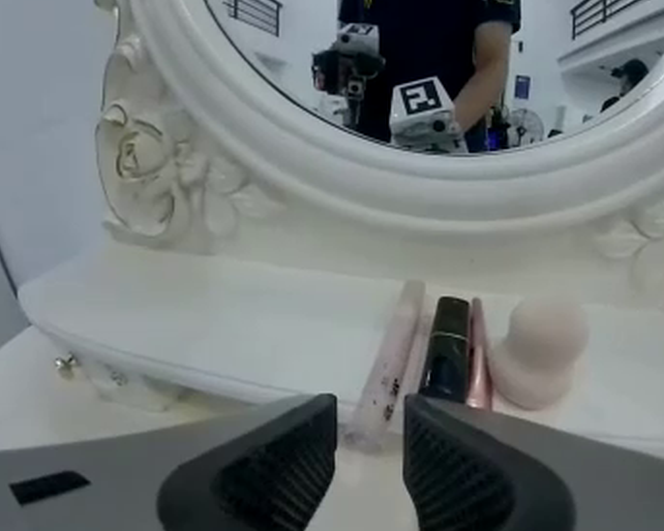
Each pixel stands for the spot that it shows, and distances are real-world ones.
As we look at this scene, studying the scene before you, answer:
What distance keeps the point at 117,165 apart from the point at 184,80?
11.4 cm

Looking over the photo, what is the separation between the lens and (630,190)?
12.2cm

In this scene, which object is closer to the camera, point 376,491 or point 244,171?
point 376,491

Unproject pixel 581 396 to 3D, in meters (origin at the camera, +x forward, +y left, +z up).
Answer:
(0.113, -0.127, -0.070)

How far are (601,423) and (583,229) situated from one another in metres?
0.12

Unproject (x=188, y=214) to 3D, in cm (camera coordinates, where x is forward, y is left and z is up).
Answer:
(25.4, 13.1, 4.5)

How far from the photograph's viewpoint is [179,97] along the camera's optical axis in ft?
0.64

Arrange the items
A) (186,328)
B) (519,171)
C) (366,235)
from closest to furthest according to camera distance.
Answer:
1. (519,171)
2. (186,328)
3. (366,235)

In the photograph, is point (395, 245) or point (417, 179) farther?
point (395, 245)

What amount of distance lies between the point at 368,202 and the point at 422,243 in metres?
0.05

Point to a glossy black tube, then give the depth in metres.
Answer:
(448,345), 0.133 metres

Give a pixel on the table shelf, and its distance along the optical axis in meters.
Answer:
(192, 312), 0.194 meters

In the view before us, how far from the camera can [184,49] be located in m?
0.18

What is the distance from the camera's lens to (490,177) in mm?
153

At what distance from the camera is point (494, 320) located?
0.17 meters

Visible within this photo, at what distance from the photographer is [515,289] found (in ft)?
0.63

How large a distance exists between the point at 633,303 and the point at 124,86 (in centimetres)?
47.1

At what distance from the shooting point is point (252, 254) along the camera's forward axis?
0.25 metres

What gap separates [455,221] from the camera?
17.0 centimetres

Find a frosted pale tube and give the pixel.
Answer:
(390,361)
